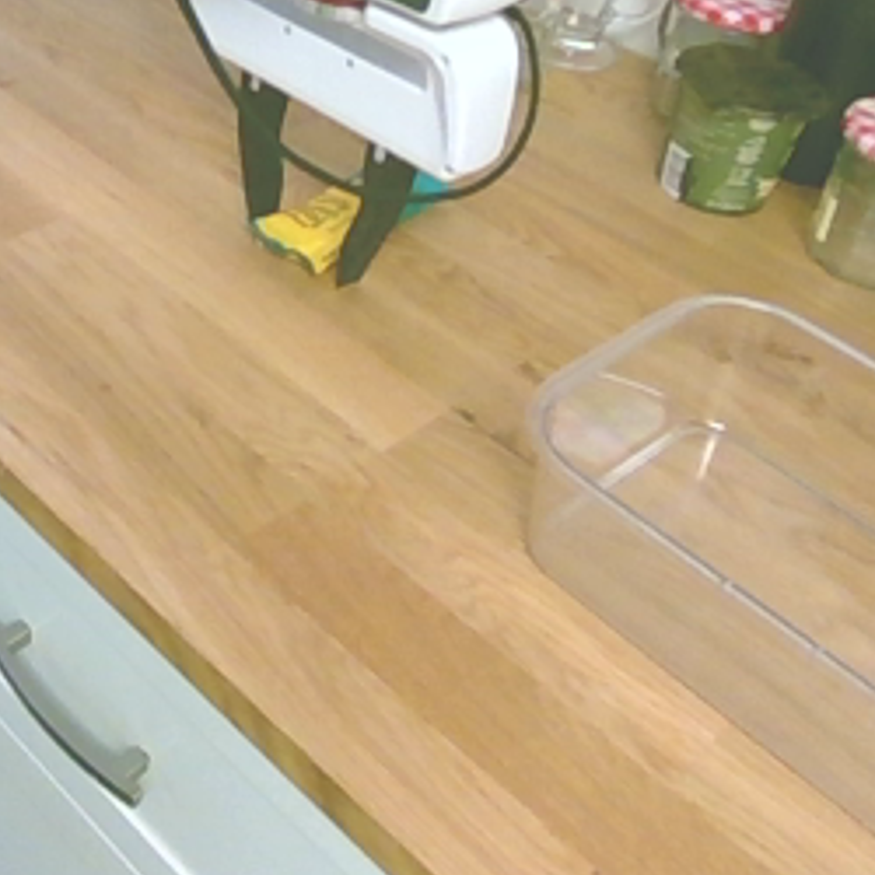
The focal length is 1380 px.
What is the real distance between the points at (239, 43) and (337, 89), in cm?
7.3
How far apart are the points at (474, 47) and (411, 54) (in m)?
0.036
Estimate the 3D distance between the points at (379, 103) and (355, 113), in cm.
1.8
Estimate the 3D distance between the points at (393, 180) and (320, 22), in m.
0.087
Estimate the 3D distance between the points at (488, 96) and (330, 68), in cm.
9.0
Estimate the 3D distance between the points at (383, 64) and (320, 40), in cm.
4.2
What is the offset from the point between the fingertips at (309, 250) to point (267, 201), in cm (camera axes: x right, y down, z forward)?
-2.3, -2.9, 1.5
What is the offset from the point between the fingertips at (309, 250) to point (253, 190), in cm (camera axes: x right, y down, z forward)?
-3.2, -3.4, 0.3
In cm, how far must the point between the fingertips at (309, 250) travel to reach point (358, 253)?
5.1
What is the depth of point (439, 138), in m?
0.656
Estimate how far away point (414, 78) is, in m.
0.660
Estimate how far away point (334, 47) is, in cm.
69.0
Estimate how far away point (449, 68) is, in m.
0.630
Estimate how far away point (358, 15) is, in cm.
66.9
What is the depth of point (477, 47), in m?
0.632
